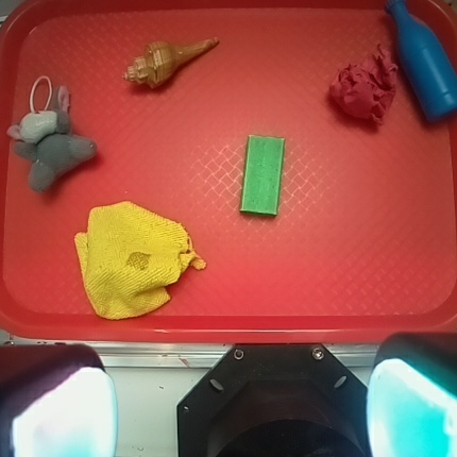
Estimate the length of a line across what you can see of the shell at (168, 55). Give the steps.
Physical size ≈ 2.6 cm
Edges: (158, 41), (178, 69)
Apparent size = sqrt((178 - 158)^2 + (69 - 41)^2) = 34 px
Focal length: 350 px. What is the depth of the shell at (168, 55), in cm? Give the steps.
Depth = focal length * physical size / apparent size = 350 * 2.6 / 34 = 26.8 cm
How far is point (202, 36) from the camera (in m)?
0.299
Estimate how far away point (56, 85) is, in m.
0.299
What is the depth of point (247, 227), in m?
0.285
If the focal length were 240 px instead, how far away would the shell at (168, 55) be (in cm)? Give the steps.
Depth = focal length * physical size / apparent size = 240 * 2.6 / 34 = 18.4 cm
